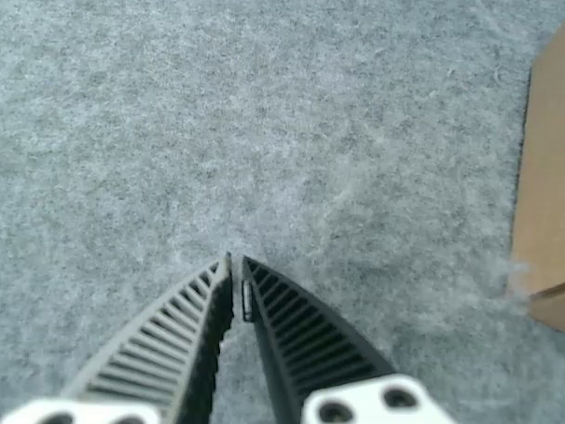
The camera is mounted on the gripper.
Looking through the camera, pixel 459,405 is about 0.149 m away.
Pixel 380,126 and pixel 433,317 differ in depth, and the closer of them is pixel 433,317.
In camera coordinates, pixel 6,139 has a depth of 0.183 m.
